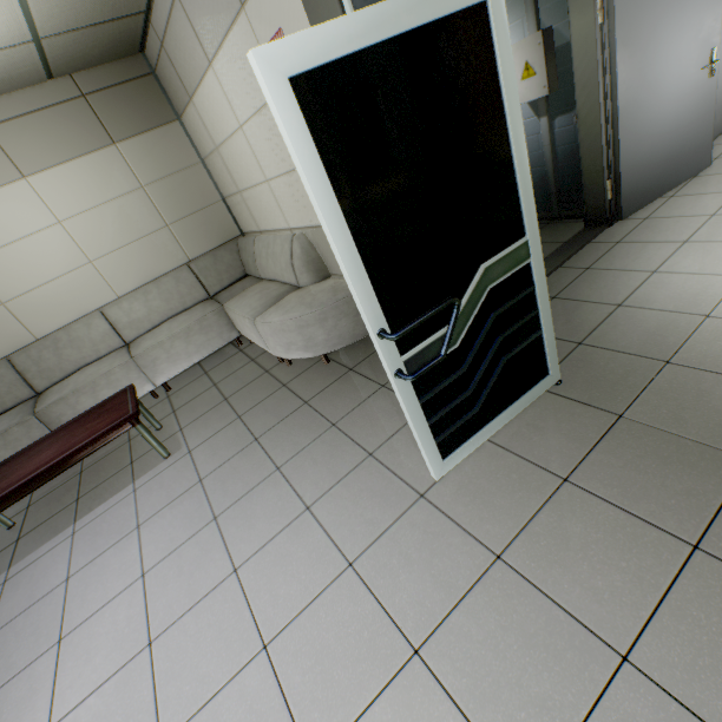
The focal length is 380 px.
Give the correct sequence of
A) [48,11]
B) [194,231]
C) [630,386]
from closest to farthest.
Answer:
[630,386]
[48,11]
[194,231]

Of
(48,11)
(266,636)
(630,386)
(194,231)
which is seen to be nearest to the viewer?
(266,636)

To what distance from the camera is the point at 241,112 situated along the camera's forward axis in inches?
134

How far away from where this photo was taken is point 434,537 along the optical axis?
1.81 metres

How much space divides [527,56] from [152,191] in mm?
4426

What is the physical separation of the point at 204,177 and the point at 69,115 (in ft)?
4.74

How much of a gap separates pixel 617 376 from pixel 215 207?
5.11 m

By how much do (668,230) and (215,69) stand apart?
4.19 metres

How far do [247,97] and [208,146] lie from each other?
5.60 ft

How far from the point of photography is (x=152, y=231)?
193 inches

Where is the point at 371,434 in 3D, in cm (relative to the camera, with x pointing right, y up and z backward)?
(7, -51, -259)

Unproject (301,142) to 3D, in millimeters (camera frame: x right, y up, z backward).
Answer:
(-193, 713, -1236)

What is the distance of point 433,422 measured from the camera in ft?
6.34

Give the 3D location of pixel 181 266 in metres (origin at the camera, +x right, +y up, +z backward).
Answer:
(-2.44, 1.29, -5.16)

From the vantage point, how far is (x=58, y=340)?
14.8 feet

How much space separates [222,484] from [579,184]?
4493mm

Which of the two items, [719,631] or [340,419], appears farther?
[340,419]

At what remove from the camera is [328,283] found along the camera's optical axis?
3.61 metres

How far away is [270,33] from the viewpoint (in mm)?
2459

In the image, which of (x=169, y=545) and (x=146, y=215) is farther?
(x=146, y=215)

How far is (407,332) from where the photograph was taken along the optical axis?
154cm

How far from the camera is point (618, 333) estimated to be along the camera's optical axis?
2.46m

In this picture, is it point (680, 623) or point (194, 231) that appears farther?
point (194, 231)
